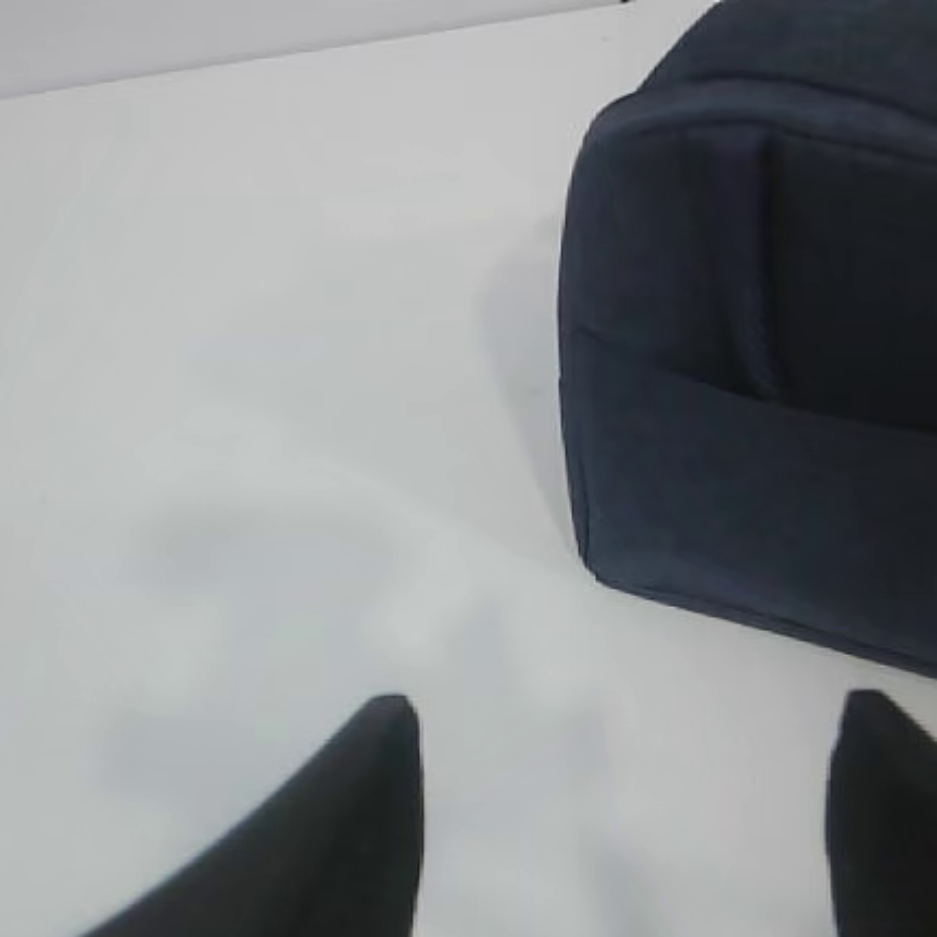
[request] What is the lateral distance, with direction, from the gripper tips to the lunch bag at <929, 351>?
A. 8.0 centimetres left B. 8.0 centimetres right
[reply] B
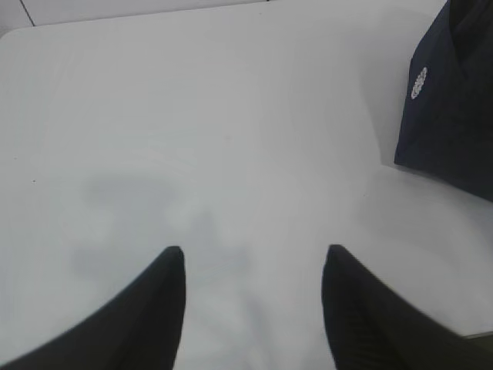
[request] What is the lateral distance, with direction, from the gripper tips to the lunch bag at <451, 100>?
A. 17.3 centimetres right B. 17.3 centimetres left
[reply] A
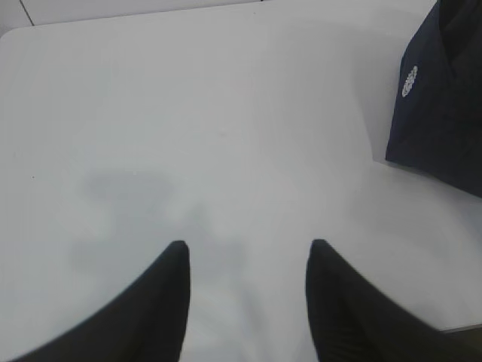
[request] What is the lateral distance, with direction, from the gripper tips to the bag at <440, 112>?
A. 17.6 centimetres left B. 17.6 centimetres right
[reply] B
